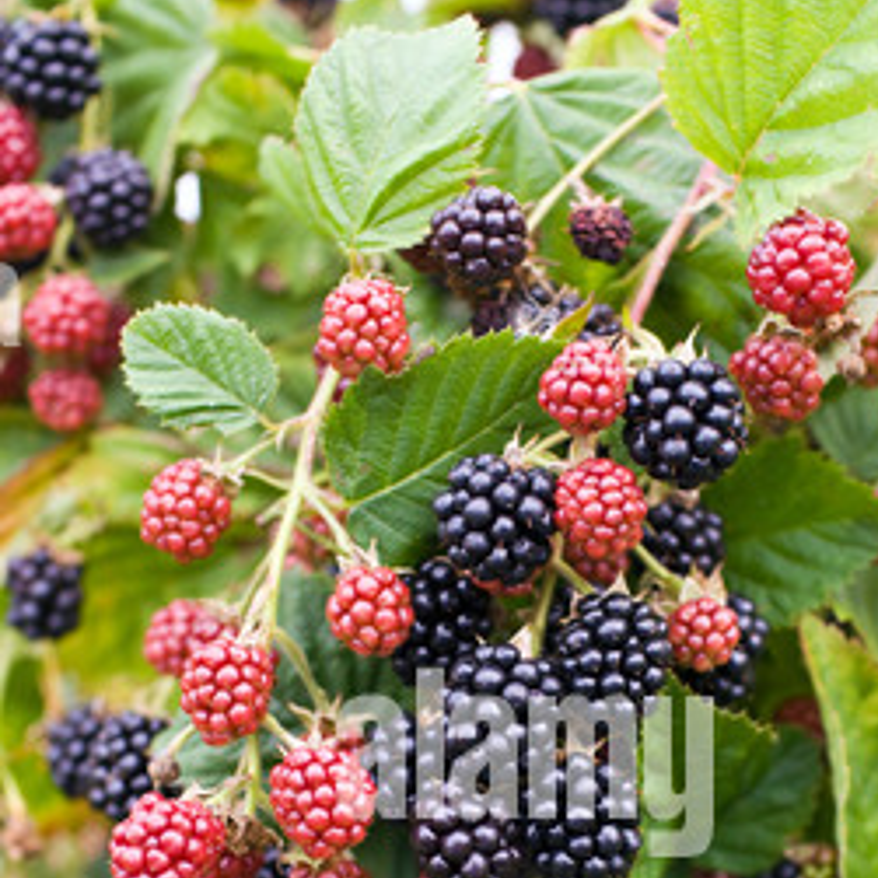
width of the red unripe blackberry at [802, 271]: 2 centimeters
